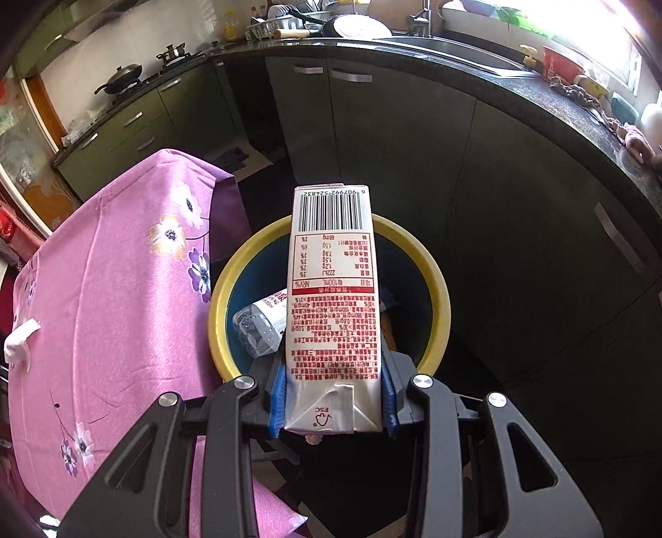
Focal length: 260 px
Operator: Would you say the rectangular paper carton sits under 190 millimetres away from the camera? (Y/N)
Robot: Y
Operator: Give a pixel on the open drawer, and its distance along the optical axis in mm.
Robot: no open drawer in this image
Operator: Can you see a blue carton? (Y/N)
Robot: N
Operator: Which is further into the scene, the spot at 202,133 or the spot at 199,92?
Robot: the spot at 202,133
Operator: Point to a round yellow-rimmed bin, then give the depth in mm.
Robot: 441,306, 215 millimetres
